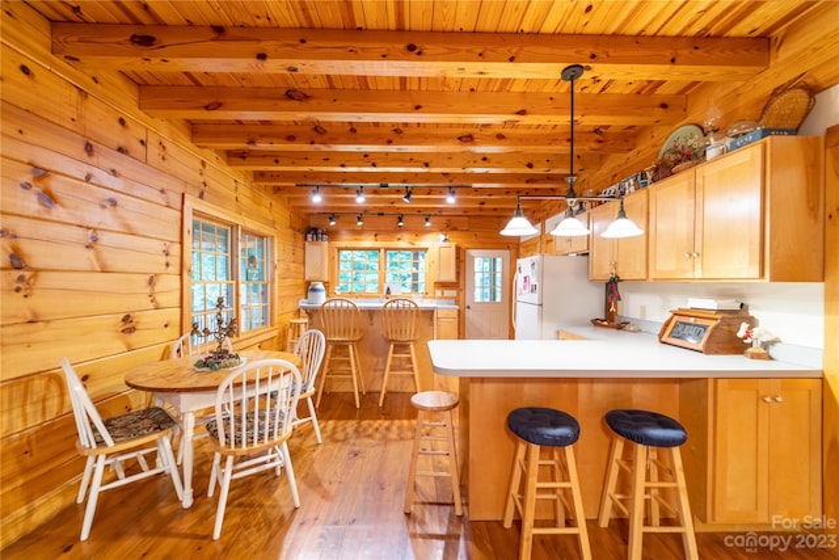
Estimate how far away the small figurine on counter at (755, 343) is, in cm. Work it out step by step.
Edge pixels: (740, 325), (778, 342)
True size ≈ 22.1 cm
Size in the image = √((778 − 740)² + (342 − 325)²) = 42 px
Focal length ≈ 360 px
Depth = focal length × true size / size in the image = 360 × 22.1 / 42 = 189.4 cm
